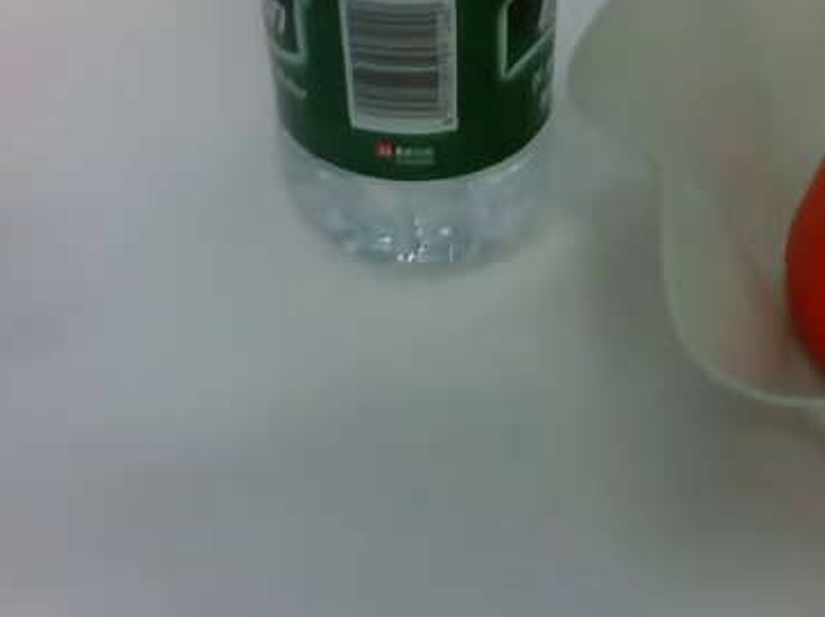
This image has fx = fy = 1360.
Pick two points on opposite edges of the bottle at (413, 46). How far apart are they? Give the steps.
True size ≈ 5.5 cm
Edges: (272, 46), (552, 46)
Size in pixels = 552 − 272 = 280 px
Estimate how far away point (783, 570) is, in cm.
25.0
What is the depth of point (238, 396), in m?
0.275
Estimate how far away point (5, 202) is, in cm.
31.3
